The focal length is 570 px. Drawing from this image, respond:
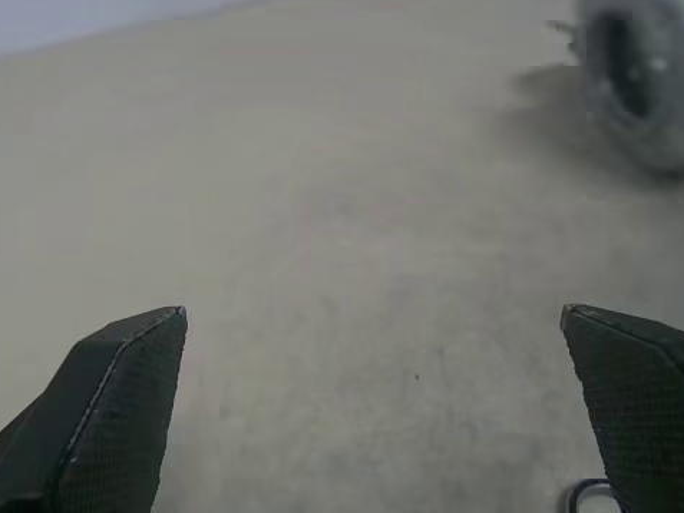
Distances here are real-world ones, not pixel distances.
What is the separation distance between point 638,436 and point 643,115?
0.628ft

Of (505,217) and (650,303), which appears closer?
(650,303)

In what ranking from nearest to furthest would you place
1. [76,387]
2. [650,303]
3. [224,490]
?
[76,387] → [224,490] → [650,303]

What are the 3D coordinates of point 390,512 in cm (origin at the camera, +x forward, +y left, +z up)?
(13.0, -1.1, -5.9)

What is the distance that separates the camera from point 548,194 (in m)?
0.244

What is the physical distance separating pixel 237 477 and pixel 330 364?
1.78 inches

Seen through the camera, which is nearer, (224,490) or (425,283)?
(224,490)

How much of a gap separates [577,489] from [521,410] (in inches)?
1.01

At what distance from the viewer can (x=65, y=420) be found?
61mm

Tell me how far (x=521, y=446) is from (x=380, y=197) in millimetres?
135

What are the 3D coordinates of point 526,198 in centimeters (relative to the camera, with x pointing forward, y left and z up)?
(24.2, -7.7, 2.4)

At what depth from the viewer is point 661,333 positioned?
0.271 feet

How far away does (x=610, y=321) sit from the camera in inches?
3.58

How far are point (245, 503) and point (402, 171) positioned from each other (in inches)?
7.03

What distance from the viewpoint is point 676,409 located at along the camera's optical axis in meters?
0.071

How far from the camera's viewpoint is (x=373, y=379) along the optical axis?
0.165m

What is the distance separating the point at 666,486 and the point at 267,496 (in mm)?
89

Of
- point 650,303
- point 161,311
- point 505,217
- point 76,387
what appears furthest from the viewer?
point 505,217

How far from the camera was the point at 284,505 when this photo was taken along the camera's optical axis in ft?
0.433

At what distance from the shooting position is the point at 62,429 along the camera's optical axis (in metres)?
0.060

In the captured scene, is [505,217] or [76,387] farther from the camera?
[505,217]

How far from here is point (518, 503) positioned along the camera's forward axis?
0.129m

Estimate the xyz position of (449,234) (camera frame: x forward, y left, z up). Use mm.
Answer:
(224, -42, 8)
